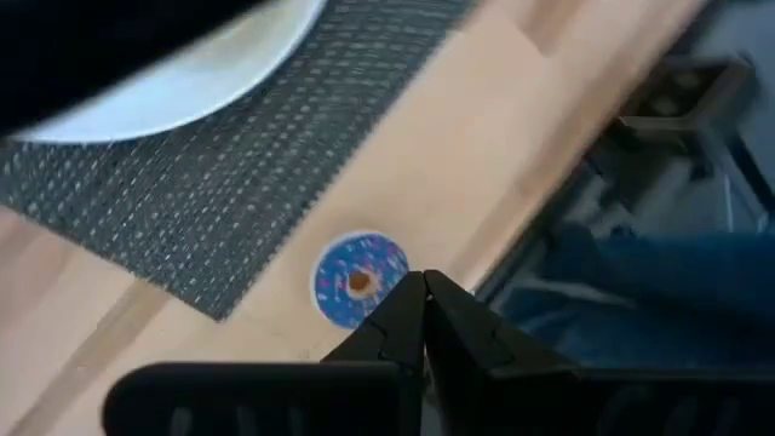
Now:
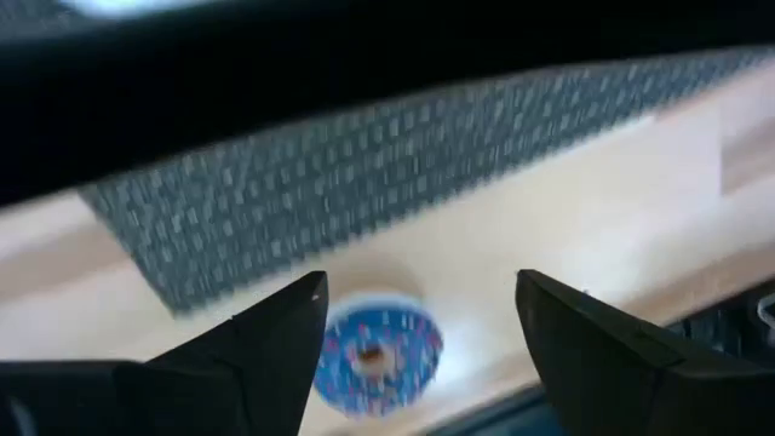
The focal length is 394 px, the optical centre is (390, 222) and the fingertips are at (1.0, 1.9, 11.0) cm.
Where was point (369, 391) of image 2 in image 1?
[370, 306]
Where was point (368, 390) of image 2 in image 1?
[369, 306]
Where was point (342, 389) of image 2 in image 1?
[350, 314]
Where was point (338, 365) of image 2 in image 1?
[337, 295]
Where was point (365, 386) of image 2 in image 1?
[366, 305]
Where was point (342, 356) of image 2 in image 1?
[337, 289]
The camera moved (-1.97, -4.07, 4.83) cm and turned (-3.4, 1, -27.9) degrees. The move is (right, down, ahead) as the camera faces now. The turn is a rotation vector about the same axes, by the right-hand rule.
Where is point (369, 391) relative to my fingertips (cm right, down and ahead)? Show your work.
Match in image 1: (370, 306)
Lens distortion: small
With the camera's turn undone = (370, 306) rotated by (3.4, -1, 27.9) degrees = (332, 262)
Parallax in y = 262 - 391 = -129 px
Pixels from centre = 262 - 222 = 40 px
Depth = (focal length * move down - pixels from centre * move ahead) / parallax = (394 * (-4.07) - 40 * 4.83) / (-129) = (-1603.58 - 193.2) / (-129) = -1796.78 / (-129) = 13.9 cm
Right of the camera = (x - centre x) * depth / focal length = (369 - 390) * 13.9 / 394 = -0.7 cm
Down from the camera = (y - centre y) * depth / focal length = (391 - 222) * 13.9 / 394 = 6.0 cm
Offset = (right, down, depth) - fingertips = (-0.7, 6.0, 13.9) - (1.0, 1.9, 11.0) = (-1.7, 4.1, 2.9) cm
Between the fingers? no
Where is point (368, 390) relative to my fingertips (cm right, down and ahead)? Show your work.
Match in image 1: (369, 306)
Lens distortion: small
With the camera's turn undone = (369, 306) rotated by (3.4, -1, 27.9) degrees = (332, 262)
Parallax in y = 262 - 390 = -128 px
Pixels from centre = 262 - 222 = 40 px
Depth = (focal length * move down - pixels from centre * move ahead) / parallax = (394 * (-4.07) - 40 * 4.83) / (-128) = (-1603.58 - 193.2) / (-128) = -1796.78 / (-128) = 14.0 cm
Right of the camera = (x - centre x) * depth / focal length = (368 - 390) * 14.0 / 394 = -0.8 cm
Down from the camera = (y - centre y) * depth / focal length = (390 - 222) * 14.0 / 394 = 6.0 cm
Offset = (right, down, depth) - fingertips = (-0.8, 6.0, 14.0) - (1.0, 1.9, 11.0) = (-1.8, 4.1, 3.0) cm
Between the fingers? no
